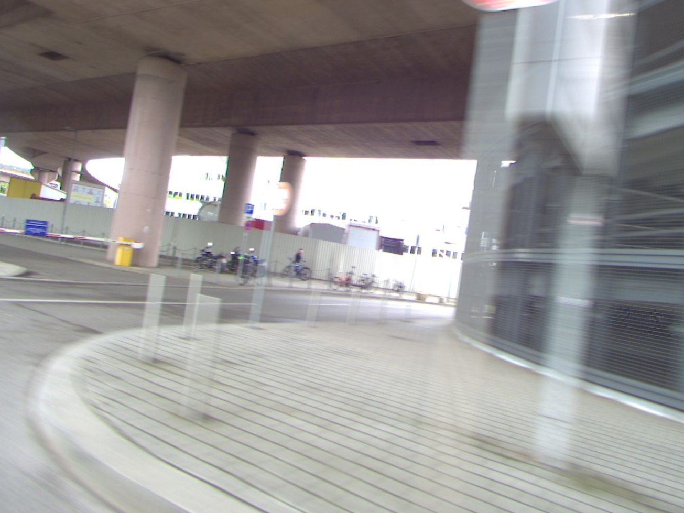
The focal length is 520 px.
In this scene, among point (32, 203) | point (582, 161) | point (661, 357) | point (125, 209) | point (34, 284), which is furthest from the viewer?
point (32, 203)

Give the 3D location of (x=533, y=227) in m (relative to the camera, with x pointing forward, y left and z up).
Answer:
(10.42, -3.95, 0.58)

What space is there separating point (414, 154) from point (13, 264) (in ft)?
72.8

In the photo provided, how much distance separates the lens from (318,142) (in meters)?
34.1

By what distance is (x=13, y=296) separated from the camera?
10579mm

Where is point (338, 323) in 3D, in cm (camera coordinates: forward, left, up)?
(1351, 9, -168)

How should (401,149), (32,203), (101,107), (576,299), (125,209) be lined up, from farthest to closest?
(101,107)
(32,203)
(401,149)
(125,209)
(576,299)

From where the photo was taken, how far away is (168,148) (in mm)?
22978

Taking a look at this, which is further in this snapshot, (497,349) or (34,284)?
(34,284)

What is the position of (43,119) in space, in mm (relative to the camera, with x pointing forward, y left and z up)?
(53039, 29266, 13022)

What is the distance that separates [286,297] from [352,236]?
57.5 ft

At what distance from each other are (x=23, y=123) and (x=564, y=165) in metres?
63.8

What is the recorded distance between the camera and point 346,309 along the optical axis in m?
20.0

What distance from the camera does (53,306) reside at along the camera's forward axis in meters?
10.1

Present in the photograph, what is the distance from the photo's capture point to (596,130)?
326 centimetres

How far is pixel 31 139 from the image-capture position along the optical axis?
191 feet

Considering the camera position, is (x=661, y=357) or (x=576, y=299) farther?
(x=661, y=357)

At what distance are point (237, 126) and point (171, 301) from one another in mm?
23033

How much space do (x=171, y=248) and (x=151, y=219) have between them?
1194 cm

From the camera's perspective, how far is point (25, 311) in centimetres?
895

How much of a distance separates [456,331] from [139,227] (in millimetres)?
14618

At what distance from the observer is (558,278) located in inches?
372

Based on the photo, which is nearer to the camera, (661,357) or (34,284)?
(34,284)
